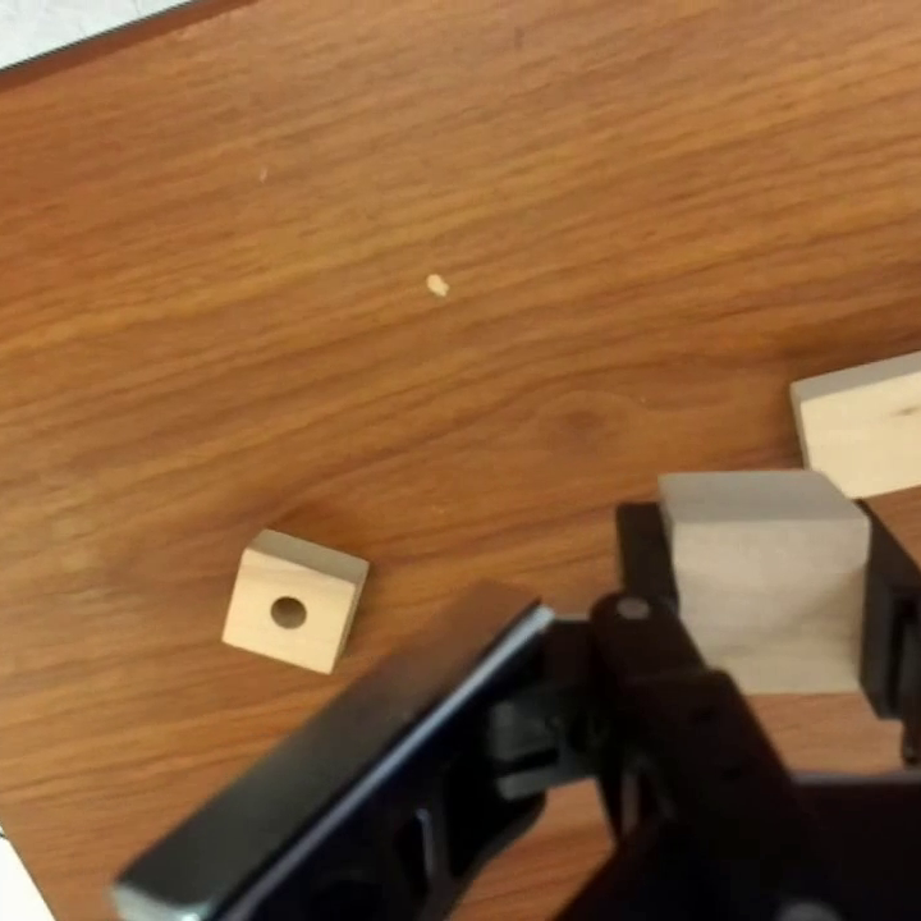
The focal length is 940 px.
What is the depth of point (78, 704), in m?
0.275
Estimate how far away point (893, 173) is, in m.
0.215
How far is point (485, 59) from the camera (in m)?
0.211
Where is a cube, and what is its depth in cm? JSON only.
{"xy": [770, 603], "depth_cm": 14.9}
